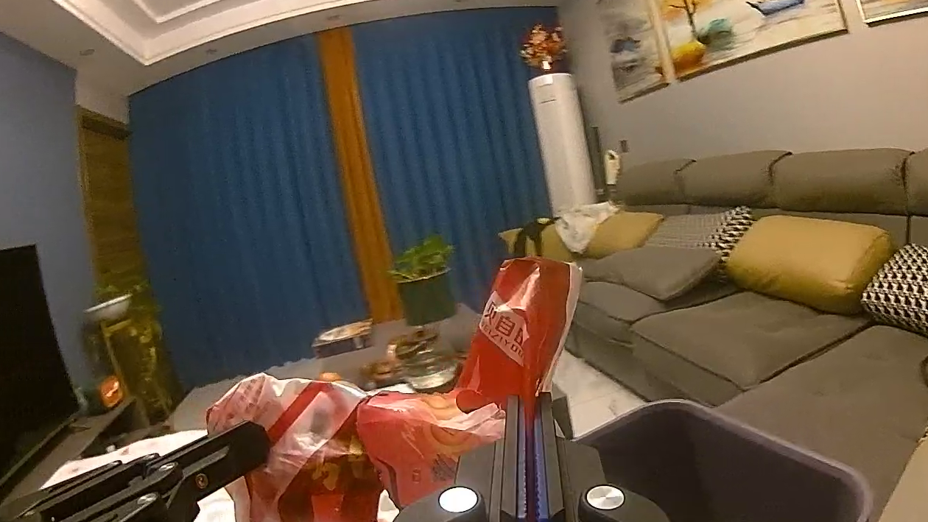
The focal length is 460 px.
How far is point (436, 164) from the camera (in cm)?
317.8
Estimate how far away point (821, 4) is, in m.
1.262
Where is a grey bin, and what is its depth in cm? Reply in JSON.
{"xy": [711, 470], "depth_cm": 32.1}
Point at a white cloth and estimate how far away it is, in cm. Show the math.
Location: (576, 224)
Opposite edges: (564, 244), (596, 203)
Apparent size = sqrt((596 - 564)^2 + (244 - 203)^2) = 52 px
Actual size: about 32.6 cm
Distance from the camera = focal length * actual size / apparent size = 460 * 32.6 / 52 = 288.4 cm
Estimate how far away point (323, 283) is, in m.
3.029
